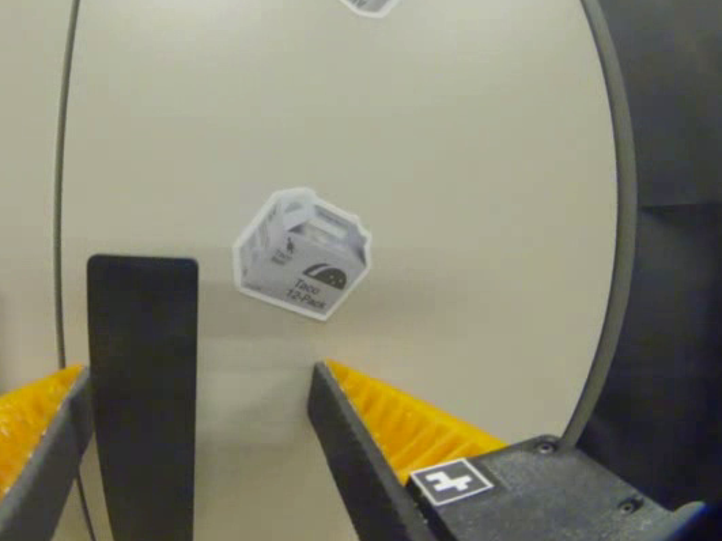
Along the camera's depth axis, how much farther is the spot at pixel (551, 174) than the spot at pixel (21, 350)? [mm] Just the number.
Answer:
68
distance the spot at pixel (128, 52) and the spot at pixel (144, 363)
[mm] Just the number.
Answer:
117
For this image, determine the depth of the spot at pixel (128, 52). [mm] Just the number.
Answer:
113
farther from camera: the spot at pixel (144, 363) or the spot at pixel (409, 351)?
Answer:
spot at pixel (409, 351)
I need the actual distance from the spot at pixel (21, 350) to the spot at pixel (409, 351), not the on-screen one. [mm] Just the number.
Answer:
145
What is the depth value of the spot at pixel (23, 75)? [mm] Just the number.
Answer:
100
